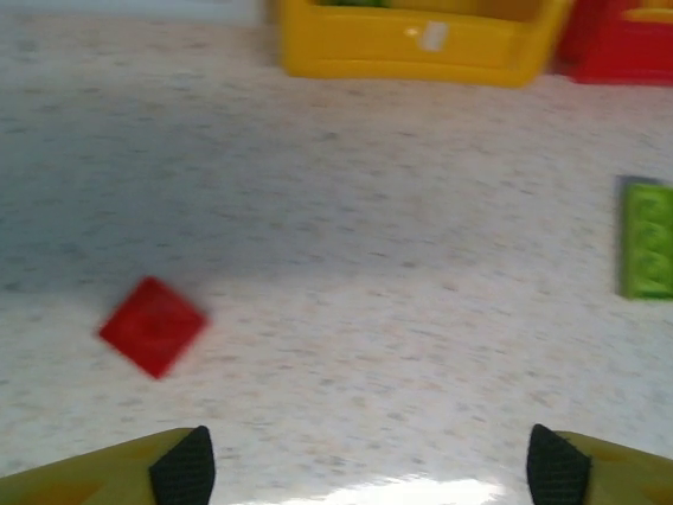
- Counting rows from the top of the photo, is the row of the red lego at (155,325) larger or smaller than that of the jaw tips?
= smaller
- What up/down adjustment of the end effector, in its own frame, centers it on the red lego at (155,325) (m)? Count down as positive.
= 0.029
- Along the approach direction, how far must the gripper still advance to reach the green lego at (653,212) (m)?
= 0.181
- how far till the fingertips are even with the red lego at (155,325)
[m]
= 0.092
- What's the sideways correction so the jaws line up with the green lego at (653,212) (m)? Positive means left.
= -0.157
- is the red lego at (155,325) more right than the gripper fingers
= nope
